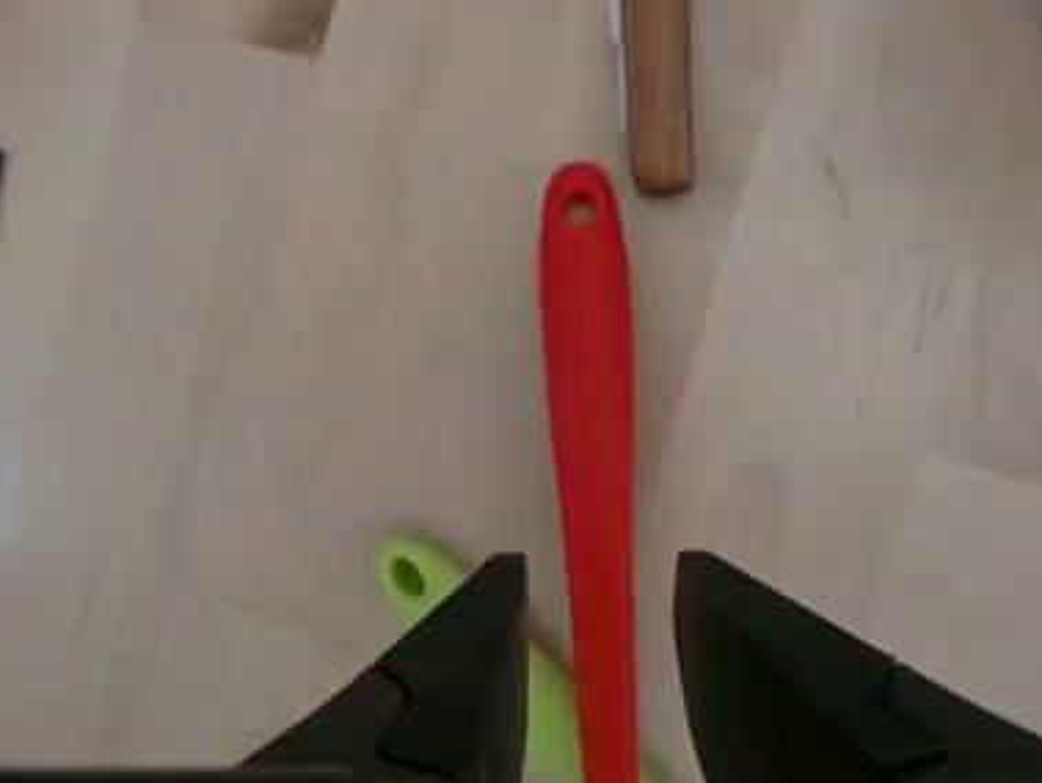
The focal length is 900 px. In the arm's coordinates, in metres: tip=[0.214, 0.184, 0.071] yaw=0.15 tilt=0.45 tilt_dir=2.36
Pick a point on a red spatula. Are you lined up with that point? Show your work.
Red spatula: at (585, 406)
Where the gripper would land: (666, 529)
Gap right in the image ≈ -0.015 m
Gap up in the image ≈ 0.024 m
Image right, in the arm's axes = (cos(yaw), sin(yaw)) = (cos(0.15), sin(0.15)) = (0.989, 0.149)
Image up, in the arm's axes = (-sin(yaw), cos(yaw)) = (-0.149, 0.989)
Move = gap right · image right + gap up · image up = -0.015 · (0.989, 0.149) + 0.024 · (-0.149, 0.989) = (-0.018, 0.022) m
Goal = tip + move = (0.214, 0.184) + (-0.018, 0.022) = (0.196, 0.206) m
Length of the move = √((-0.018)² + 0.022²) = 0.028 m
Lined up (within 0.02 m)? 0.028 ≥ 0.02, so no
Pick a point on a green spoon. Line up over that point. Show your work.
Green spoon: at (417, 583)
Where the gripper would land: (666, 529)
Gap right in the image ≈ -0.050 m
Gap up in the image ≈ -0.013 m
Image right, in the arm's axes = (cos(yaw), sin(yaw)) = (cos(0.15), sin(0.15)) = (0.989, 0.149)
Image up, in the arm's axes = (-sin(yaw), cos(yaw)) = (-0.149, 0.989)
Move = gap right · image right + gap up · image up = -0.050 · (0.989, 0.149) + (-0.013) · (-0.149, 0.989) = (-0.048, -0.020) m
Goal = tip + move = (0.214, 0.184) + (-0.048, -0.020) = (0.166, 0.164) m
Length of the move = √((-0.048)² + (-0.020)²) = 0.052 m
Lined up before moving (within 0.02 m)? 0.052 ≥ 0.02, so no
